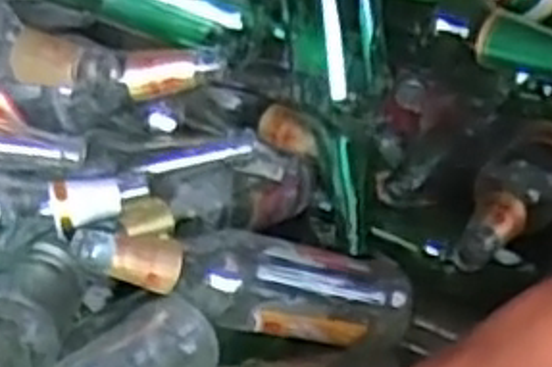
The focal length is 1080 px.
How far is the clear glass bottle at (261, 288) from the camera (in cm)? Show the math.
Endpoints: (72, 251), (411, 306)
True size ≈ 24.5 cm
Size in the image = √((411 - 72)² + (306 - 251)²) = 343 px
Depth = focal length × true size / size in the image = 1080 × 24.5 / 343 = 77.1 cm
